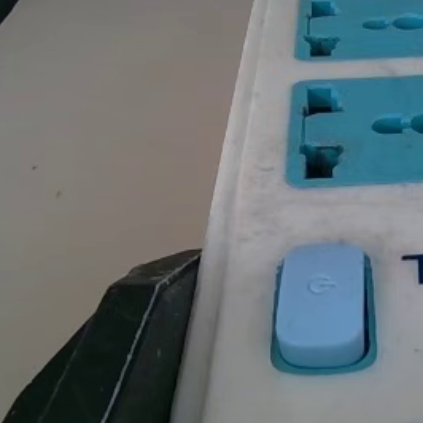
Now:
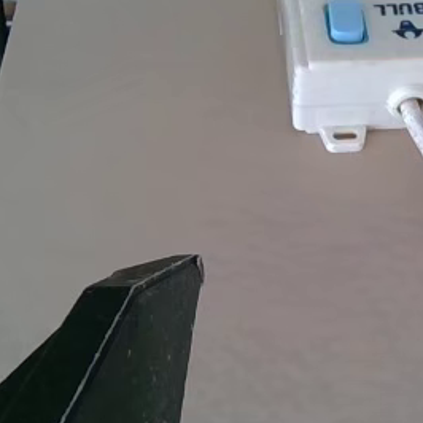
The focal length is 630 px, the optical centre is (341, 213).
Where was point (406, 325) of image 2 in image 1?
out of view
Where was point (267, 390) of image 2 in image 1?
out of view
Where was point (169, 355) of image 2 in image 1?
on the gripper
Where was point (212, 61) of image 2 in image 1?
hidden
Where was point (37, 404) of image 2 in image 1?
on the gripper
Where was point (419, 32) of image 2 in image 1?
moved
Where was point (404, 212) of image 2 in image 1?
out of view
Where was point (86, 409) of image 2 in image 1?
on the gripper
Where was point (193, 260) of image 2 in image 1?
on the gripper
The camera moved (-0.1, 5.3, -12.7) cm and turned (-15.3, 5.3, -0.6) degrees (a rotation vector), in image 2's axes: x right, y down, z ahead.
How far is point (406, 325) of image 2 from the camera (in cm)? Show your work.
In image 1: out of view, so can't triangulate
Depth by eye ≈ 20.4 cm
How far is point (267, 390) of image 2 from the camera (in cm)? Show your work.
In image 1: out of view, so can't triangulate
Depth by eye ≈ 18.8 cm
